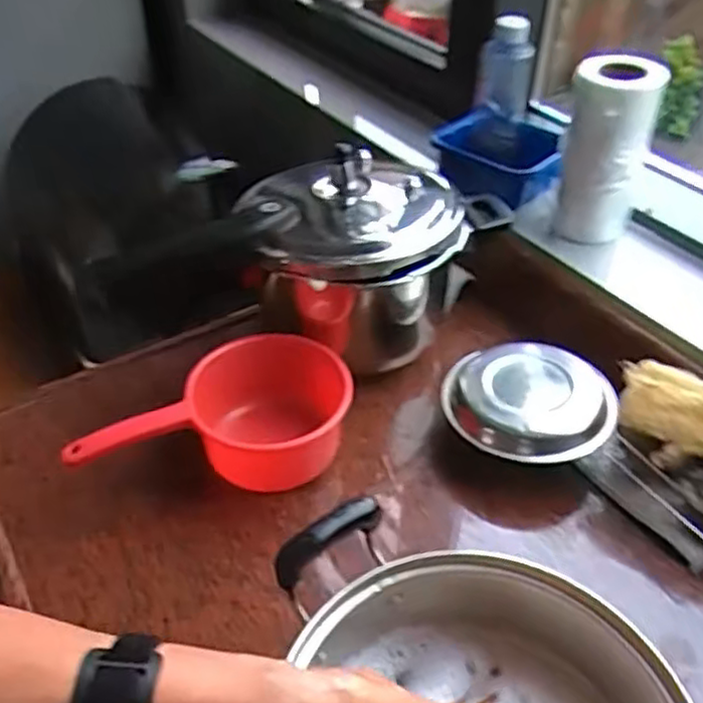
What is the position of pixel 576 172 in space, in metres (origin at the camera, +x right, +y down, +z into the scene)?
(0.240, -0.190, 0.758)

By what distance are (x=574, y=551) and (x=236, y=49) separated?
3.160 ft

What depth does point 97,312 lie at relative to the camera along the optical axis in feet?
3.73

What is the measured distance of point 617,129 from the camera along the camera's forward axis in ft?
2.26

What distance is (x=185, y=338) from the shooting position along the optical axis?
0.78 meters

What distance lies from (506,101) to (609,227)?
0.20 metres

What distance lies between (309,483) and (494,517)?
174mm

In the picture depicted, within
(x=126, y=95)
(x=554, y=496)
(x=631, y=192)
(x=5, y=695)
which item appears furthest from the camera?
(x=126, y=95)

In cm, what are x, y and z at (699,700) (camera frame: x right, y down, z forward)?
(24.6, 24.7, 50.5)

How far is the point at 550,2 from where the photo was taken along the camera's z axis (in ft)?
3.12

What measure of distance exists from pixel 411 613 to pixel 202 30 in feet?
3.59

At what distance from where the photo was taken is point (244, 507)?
62.8 cm

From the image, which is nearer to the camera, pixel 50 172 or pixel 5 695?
pixel 5 695

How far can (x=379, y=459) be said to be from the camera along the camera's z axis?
67.6 cm

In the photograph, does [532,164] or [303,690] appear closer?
[303,690]

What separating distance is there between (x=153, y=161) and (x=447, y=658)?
101.5cm

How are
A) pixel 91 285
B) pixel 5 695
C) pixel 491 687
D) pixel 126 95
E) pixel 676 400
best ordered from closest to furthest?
pixel 5 695
pixel 491 687
pixel 676 400
pixel 91 285
pixel 126 95

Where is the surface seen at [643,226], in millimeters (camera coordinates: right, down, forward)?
(330, -141, 805)

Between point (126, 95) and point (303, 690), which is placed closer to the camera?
point (303, 690)

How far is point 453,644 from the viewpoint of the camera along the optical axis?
0.48 metres

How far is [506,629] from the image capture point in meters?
0.47

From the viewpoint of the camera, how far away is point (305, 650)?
1.321ft

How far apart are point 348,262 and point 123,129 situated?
717 millimetres
